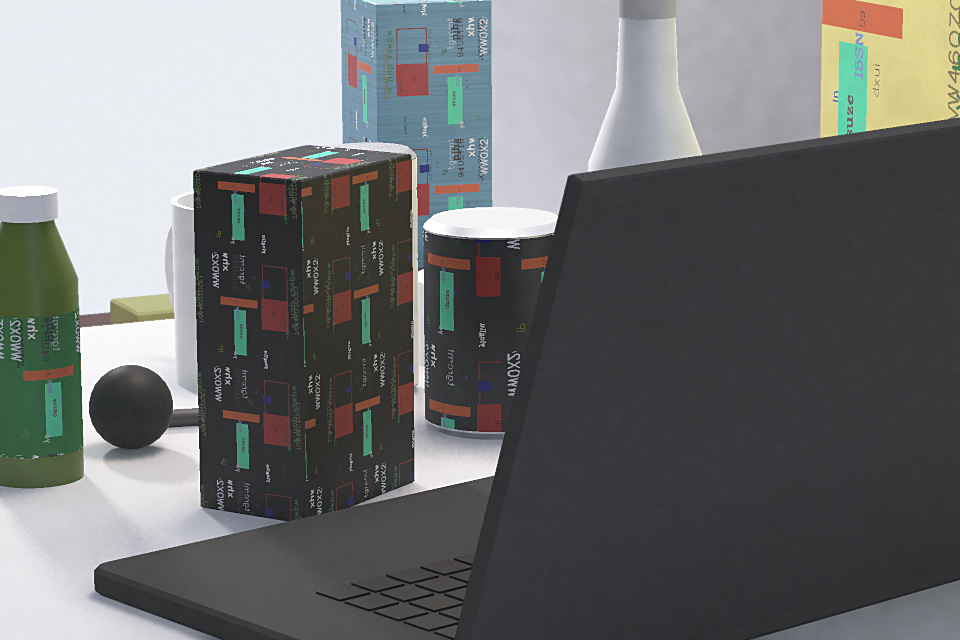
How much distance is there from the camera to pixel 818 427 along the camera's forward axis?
4.246 feet

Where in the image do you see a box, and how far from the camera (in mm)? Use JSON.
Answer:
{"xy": [304, 330], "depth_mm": 1495}

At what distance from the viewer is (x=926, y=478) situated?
1.363 meters

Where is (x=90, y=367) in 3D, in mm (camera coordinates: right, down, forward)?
(-221, 27, 1849)

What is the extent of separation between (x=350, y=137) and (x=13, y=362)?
1.401 feet

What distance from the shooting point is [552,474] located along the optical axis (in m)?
1.198

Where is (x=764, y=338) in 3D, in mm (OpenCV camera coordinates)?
(109, 7, 1243)

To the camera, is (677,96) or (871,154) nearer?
(871,154)

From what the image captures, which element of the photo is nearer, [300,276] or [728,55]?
[300,276]

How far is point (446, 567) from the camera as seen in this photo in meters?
1.395

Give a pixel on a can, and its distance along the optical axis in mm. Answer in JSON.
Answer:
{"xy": [479, 312], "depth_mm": 1658}

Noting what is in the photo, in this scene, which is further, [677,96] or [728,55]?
[728,55]

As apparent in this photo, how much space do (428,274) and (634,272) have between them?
0.510 meters

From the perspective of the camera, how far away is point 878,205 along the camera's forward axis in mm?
1250

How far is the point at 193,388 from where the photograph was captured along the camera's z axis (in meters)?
1.788

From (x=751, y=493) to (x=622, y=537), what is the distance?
0.069 meters

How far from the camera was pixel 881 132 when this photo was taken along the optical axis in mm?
1237

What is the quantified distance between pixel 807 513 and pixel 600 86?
5.759 m

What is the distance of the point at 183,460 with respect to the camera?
1.635 metres
